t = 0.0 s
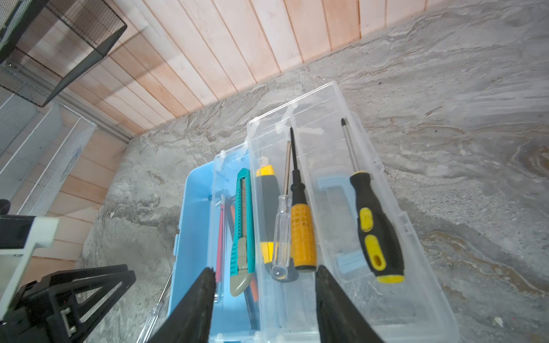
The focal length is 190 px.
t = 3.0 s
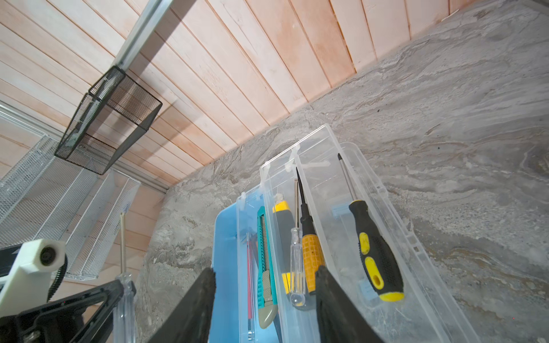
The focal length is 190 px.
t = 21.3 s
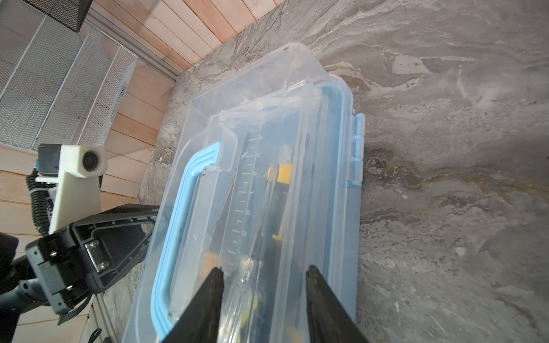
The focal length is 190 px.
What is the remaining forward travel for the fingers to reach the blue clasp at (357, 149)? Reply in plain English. 6.4 cm from the fingertips.
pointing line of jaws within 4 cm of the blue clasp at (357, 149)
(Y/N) N.
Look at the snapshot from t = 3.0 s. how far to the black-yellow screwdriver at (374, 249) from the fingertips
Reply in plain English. I'd put it at 12.4 cm.
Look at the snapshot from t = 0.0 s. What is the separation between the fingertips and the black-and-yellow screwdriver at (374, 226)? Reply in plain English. The gap is 10.4 cm.
